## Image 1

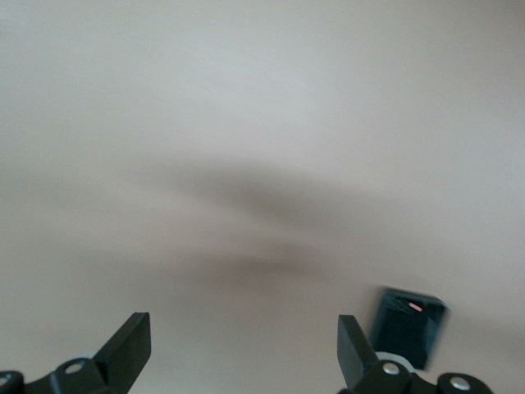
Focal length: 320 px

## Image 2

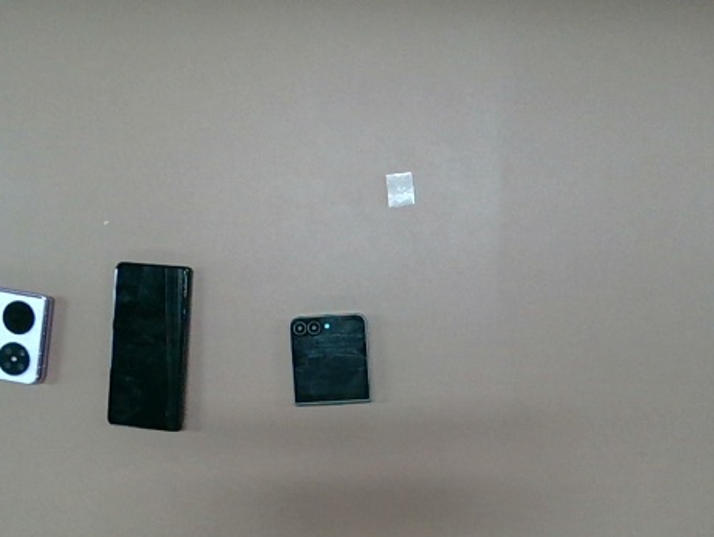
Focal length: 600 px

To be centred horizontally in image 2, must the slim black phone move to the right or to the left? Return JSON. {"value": "right"}
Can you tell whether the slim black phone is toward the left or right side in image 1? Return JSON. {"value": "right"}
